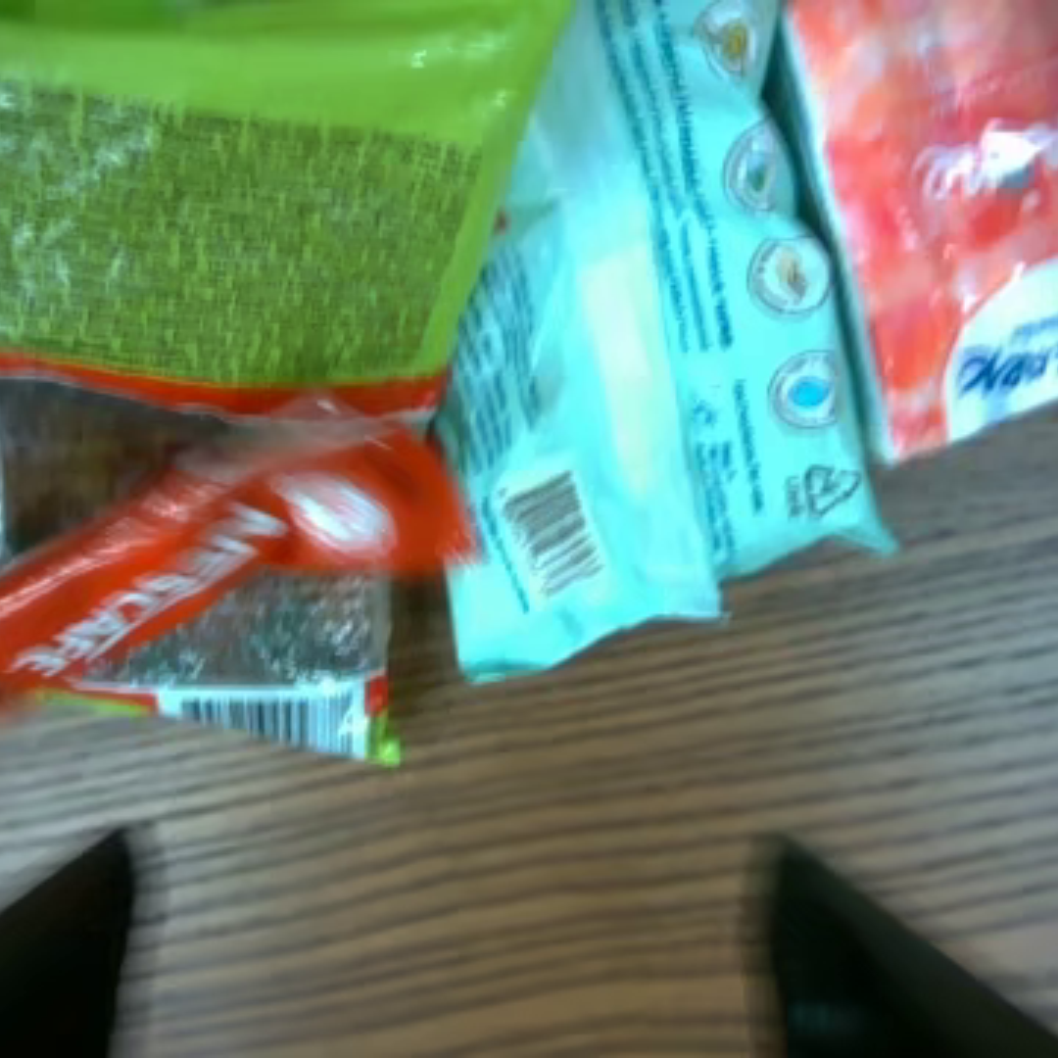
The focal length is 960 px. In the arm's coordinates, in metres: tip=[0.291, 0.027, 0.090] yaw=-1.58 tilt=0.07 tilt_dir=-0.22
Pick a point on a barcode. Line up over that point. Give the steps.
Barcode: pixel (548, 515)
Going straight down, the gripper lands at: (444, 563)
Gap right in the picture ~ 0.019 m
Gap up in the picture ~ 0.008 m
Picture right, in the arm's axes = (cos(yaw), sin(yaw)) = (cos(-1.58), sin(-1.58)) = (-0.009, -1.000)
Picture up, in the arm's axes = (-sin(yaw), cos(yaw)) = (1.000, -0.009)
Move = gap right * picture right + gap up * picture up = 0.019 * (-0.009, -1.000) + 0.008 * (1.000, -0.009) = (0.008, -0.019) m
New position = tip + move = (0.291, 0.027) + (0.008, -0.019) = (0.299, 0.008) m
Distance to move = sqrt(0.008**2 + (-0.019)**2) = 0.021 m
Lined up before moving (within 0.02 m)? 0.021 >= 0.02, so no
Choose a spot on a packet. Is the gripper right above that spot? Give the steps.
Packet: pixel (971, 104)
Going straight down, the gripper lands at: (444, 563)
Gap right in the picture ~ 0.072 m
Gap up in the picture ~ 0.076 m
Picture right, in the arm's axes = (cos(yaw), sin(yaw)) = (cos(-1.58), sin(-1.58)) = (-0.009, -1.000)
Picture up, in the arm's axes = (-sin(yaw), cos(yaw)) = (1.000, -0.009)
Move = gap right * picture right + gap up * picture up = 0.072 * (-0.009, -1.000) + 0.076 * (1.000, -0.009) = (0.075, -0.073) m
New position = tip + move = (0.291, 0.027) + (0.075, -0.073) = (0.366, -0.046) m
Distance to move = sqrt(0.075**2 + (-0.073)**2) = 0.105 m
Lined up (within 0.02 m)? 0.105 >= 0.02, so no
